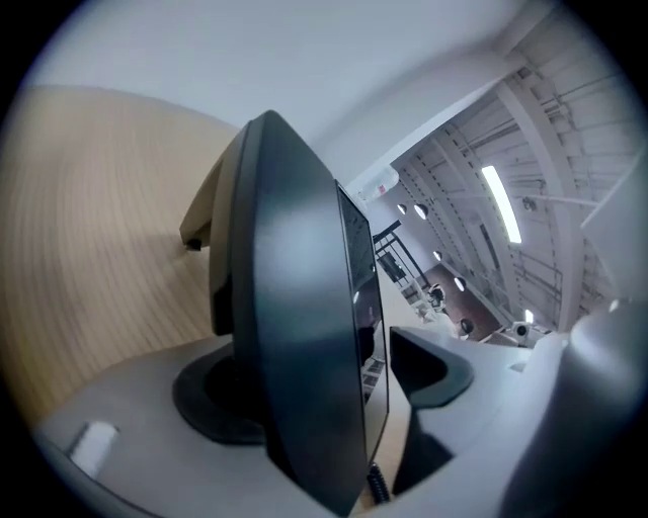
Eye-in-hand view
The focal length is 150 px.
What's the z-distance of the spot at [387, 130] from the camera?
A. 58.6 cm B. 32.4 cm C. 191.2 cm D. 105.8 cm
A

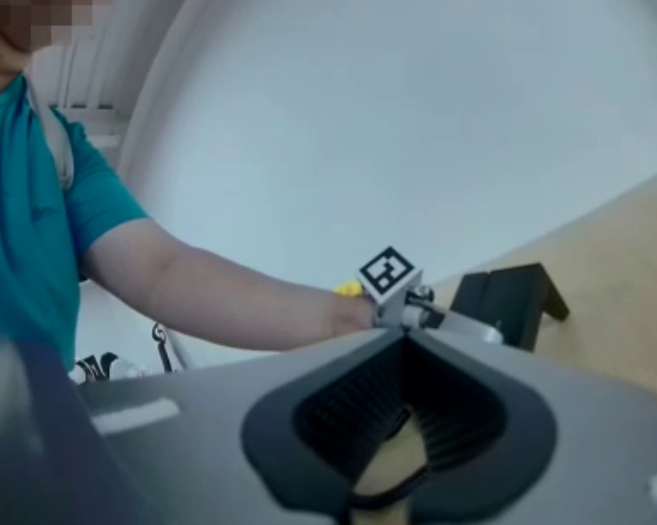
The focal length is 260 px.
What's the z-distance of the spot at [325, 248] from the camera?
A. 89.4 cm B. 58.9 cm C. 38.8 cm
A

